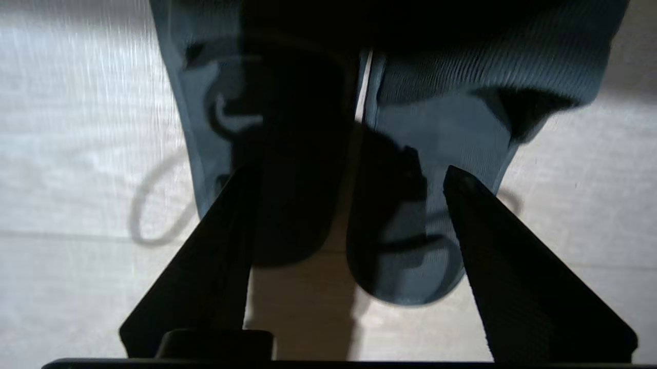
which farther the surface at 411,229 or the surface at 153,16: surface at 411,229
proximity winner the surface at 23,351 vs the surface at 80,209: surface at 80,209
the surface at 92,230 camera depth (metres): 0.188
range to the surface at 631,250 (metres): 0.246
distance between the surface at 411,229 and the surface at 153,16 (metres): 0.168
